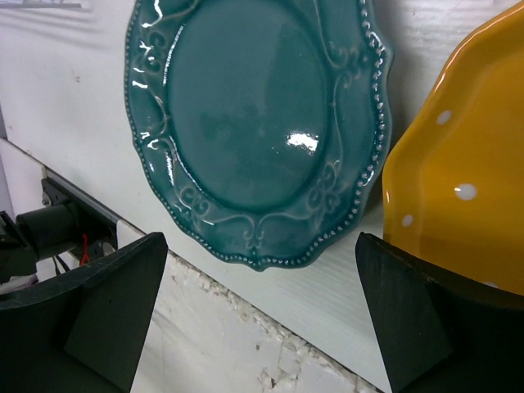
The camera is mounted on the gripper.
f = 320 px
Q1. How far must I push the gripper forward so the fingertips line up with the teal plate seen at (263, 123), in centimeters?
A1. 7.9

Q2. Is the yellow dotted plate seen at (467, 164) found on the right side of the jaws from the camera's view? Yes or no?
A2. yes

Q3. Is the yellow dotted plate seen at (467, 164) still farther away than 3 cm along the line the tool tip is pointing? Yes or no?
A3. no

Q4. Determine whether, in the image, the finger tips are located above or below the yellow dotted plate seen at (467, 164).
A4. below

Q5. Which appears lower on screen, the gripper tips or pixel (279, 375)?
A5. pixel (279, 375)

